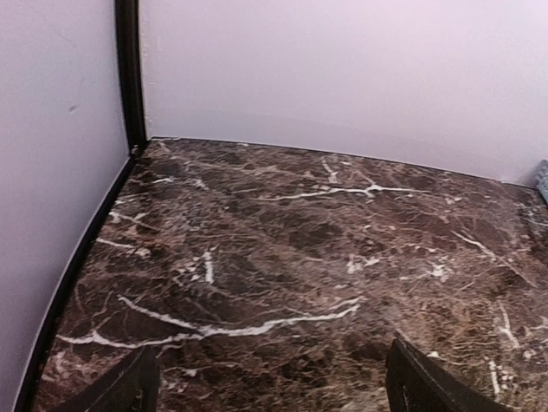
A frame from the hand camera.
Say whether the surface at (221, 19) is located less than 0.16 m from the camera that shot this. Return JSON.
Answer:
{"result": false}
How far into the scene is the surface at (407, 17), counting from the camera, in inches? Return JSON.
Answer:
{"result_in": 14}
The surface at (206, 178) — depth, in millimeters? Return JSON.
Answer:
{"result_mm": 389}
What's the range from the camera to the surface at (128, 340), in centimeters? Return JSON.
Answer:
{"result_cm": 21}
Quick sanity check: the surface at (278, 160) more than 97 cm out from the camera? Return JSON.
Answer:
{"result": false}
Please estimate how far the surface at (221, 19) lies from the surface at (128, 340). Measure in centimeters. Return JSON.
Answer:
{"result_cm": 42}
